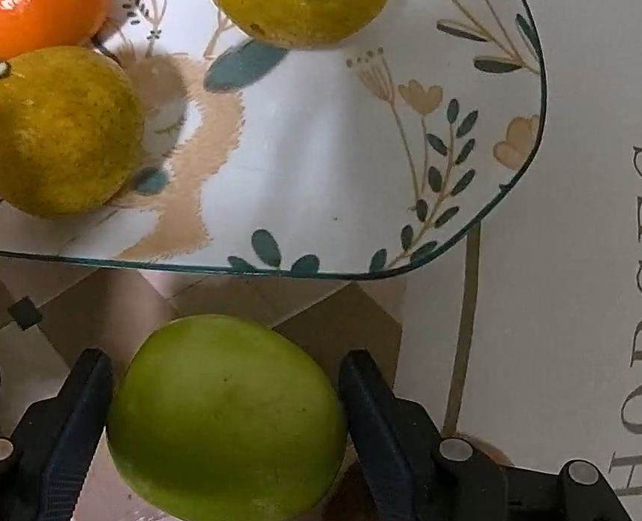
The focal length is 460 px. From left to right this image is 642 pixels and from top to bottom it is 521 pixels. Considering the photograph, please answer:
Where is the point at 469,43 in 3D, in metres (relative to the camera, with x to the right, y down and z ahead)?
(0.056, -0.074, 0.145)

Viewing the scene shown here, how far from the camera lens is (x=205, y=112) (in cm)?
15.4

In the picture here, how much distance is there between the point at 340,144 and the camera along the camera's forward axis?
0.489ft

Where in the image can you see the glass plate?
(448, 235)

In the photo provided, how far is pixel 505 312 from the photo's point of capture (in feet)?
0.49

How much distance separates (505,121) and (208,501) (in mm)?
134

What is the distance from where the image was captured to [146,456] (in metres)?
0.09

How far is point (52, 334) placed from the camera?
0.15 meters

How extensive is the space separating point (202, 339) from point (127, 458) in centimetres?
3.4

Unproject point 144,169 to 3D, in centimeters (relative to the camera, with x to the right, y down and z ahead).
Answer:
(-6.2, -3.2, 15.2)

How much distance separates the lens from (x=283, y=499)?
0.09 meters

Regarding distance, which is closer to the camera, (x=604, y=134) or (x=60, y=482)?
(x=60, y=482)

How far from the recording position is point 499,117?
136mm

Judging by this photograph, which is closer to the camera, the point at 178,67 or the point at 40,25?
the point at 40,25

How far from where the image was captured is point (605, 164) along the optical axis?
153mm

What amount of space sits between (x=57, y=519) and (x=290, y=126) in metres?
0.13

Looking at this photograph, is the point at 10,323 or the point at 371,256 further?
the point at 10,323

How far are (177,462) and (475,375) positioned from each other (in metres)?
0.10
